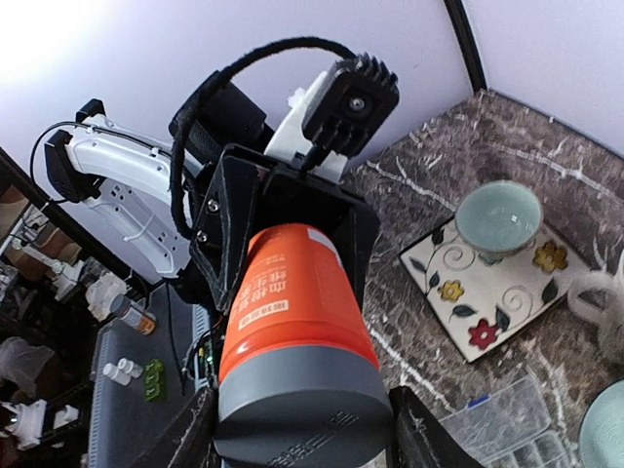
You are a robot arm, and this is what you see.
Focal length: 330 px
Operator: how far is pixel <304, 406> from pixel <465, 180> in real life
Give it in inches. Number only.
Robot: 21.9
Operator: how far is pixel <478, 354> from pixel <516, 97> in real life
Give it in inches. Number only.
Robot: 23.5
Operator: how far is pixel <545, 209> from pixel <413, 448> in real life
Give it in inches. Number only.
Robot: 19.4
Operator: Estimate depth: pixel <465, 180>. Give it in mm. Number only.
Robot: 533
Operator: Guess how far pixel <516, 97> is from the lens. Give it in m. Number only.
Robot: 0.607
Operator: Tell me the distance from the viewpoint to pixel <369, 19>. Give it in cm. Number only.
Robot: 58.7
